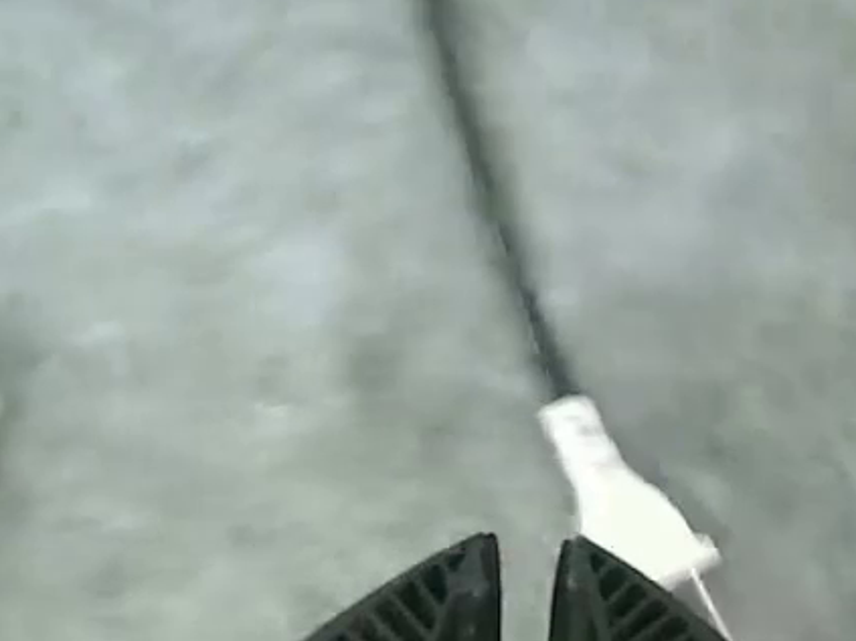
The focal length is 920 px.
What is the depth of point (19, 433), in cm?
17.7
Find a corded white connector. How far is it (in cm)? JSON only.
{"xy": [630, 518], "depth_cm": 17.2}
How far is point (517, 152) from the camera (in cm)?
18.0
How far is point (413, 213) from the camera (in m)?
0.180
